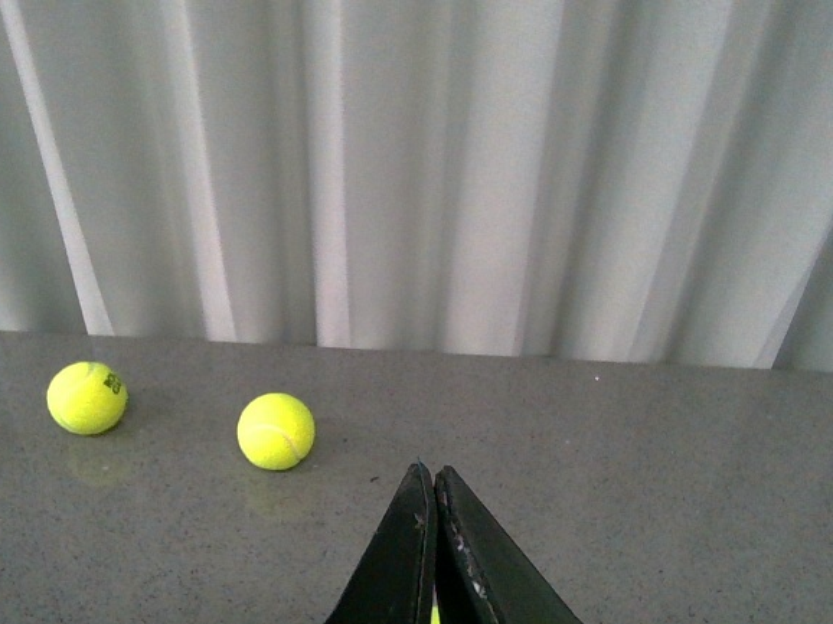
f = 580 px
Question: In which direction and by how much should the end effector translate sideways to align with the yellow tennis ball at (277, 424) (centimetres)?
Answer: 8.9 cm to the left

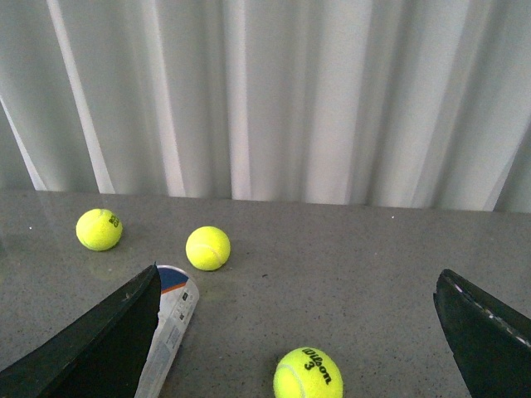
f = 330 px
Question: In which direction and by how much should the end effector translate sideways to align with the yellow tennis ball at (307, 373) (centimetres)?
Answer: 2.9 cm to the right

